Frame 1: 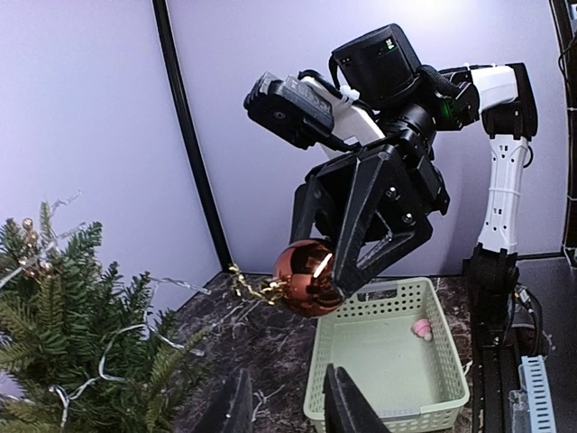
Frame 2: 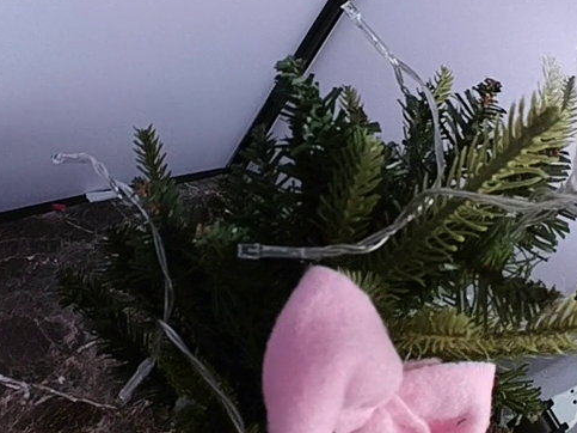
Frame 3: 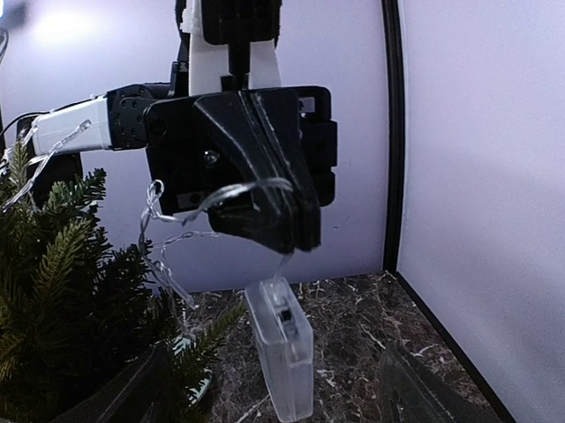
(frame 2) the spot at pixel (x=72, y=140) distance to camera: 0.50 m
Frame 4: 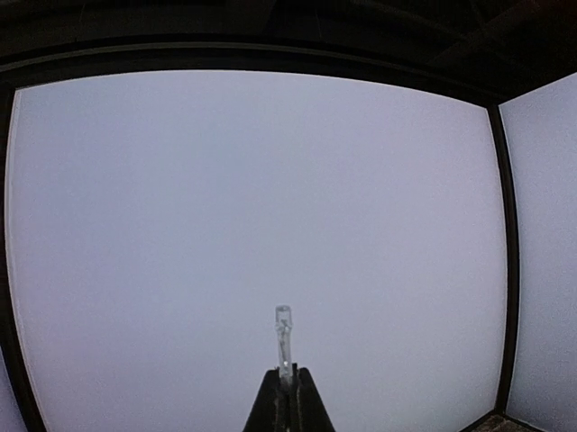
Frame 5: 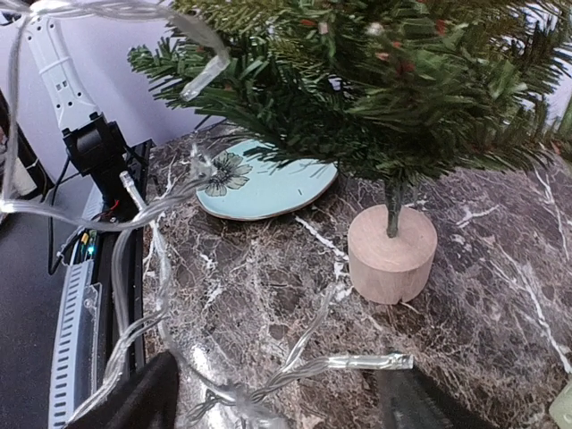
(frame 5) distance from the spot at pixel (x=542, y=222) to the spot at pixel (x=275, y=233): 0.31 m
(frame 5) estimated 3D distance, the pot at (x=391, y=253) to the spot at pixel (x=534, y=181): 0.27 m
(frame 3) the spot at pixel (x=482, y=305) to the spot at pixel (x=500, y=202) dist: 0.18 m
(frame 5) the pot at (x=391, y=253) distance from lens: 0.23 m
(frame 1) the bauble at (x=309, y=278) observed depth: 0.16 m
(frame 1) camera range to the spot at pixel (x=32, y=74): 0.46 m
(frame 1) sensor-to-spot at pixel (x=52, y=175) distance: 0.53 m
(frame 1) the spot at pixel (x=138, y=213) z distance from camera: 0.74 m
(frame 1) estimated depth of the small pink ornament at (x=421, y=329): 0.50 m
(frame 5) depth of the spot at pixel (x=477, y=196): 0.31 m
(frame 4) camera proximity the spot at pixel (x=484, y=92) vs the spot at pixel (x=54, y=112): the spot at pixel (x=54, y=112)
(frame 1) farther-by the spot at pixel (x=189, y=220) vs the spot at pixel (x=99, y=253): 0.28 m
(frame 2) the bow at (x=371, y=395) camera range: 0.09 m
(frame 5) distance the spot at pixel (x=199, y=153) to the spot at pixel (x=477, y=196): 0.45 m
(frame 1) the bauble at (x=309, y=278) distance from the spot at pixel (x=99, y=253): 0.64 m
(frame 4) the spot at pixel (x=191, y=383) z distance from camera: 0.48 m
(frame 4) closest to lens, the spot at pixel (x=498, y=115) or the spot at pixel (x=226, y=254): the spot at pixel (x=226, y=254)
